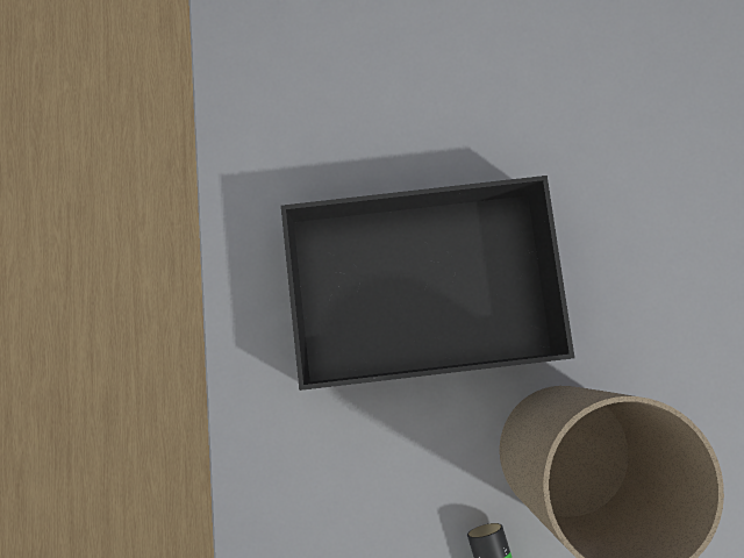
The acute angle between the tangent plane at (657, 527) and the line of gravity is 0°.
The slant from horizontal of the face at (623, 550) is 90°.
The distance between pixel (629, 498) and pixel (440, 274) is 25.9 cm.
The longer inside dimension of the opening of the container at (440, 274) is 22.9 cm.
